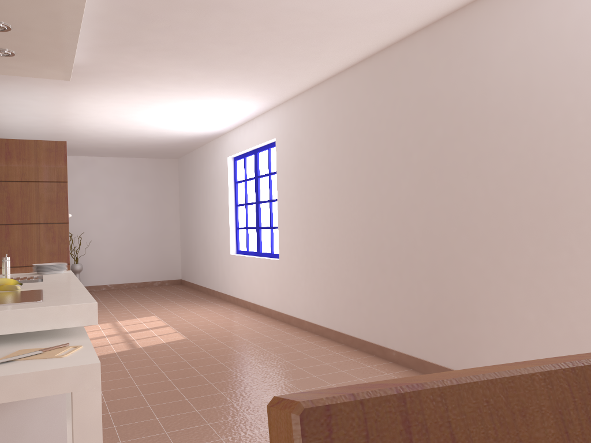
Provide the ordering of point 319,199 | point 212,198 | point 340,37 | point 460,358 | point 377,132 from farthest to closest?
point 212,198 > point 319,199 > point 377,132 > point 340,37 > point 460,358

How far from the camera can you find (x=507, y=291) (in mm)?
3065

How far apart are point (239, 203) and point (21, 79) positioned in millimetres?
3569

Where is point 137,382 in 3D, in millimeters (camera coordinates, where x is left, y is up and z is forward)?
(1155, -1176, 3730)

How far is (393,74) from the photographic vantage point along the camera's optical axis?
3.99 m

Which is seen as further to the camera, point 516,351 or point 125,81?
point 125,81

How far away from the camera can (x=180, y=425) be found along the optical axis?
9.50 ft

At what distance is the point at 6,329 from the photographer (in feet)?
6.94

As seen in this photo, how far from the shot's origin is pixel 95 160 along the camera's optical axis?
9539 mm

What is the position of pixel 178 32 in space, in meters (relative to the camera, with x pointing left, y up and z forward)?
(0.82, 1.33, 3.61)

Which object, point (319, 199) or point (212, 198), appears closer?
point (319, 199)

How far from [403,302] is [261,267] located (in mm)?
2834

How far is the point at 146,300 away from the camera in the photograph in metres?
7.98

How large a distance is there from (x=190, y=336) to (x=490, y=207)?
11.0ft

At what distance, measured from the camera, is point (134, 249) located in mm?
9815

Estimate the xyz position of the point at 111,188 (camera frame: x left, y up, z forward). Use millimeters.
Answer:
(3466, 615, 9651)

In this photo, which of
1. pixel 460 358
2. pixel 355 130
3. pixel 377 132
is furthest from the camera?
pixel 355 130

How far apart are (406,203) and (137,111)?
3587 mm

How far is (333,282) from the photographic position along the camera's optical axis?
4885 millimetres

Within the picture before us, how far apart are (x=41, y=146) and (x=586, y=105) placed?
4.53 metres

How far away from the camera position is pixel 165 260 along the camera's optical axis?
1007 cm

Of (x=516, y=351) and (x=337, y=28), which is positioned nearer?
(x=516, y=351)

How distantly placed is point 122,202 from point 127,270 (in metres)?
1.31
